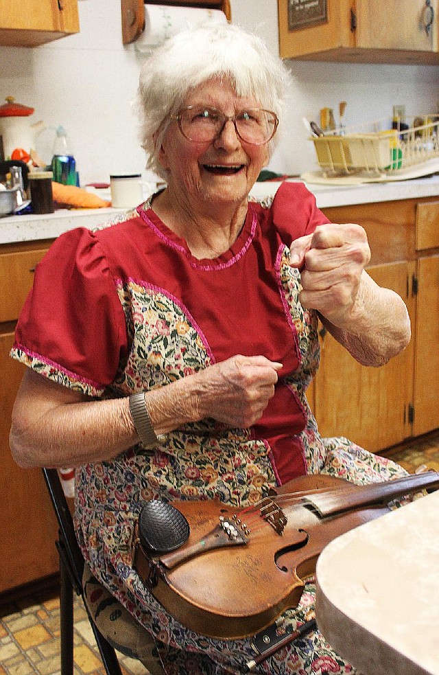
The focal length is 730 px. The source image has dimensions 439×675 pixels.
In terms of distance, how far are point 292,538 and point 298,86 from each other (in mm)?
2519

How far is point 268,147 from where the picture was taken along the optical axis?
1.31 meters

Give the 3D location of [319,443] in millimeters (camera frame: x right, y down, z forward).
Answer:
(184, 195, 1345)

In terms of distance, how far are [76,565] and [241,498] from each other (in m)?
0.30

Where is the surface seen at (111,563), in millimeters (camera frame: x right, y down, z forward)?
(-177, 370, 1195)

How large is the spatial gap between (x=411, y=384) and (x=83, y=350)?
189 centimetres

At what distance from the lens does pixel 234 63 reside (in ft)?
3.85

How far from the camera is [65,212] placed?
6.59 feet

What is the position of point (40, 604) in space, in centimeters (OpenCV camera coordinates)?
(-50, 74, 203)

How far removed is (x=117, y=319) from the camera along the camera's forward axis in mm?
1141

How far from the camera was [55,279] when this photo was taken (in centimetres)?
113

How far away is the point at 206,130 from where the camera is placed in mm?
1216

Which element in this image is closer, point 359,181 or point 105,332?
point 105,332

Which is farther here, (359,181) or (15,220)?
(359,181)

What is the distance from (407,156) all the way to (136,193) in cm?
119

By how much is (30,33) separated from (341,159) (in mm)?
1213

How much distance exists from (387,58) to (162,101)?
2.38m

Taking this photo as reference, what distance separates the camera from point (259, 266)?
51.3 inches

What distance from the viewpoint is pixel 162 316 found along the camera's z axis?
3.85 feet

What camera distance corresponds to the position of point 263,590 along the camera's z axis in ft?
3.01

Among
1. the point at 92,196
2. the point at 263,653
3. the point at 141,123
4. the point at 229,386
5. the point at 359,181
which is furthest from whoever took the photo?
the point at 359,181

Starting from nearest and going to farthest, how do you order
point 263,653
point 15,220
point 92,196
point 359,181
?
point 263,653 < point 15,220 < point 92,196 < point 359,181

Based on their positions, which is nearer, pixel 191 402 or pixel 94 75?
pixel 191 402
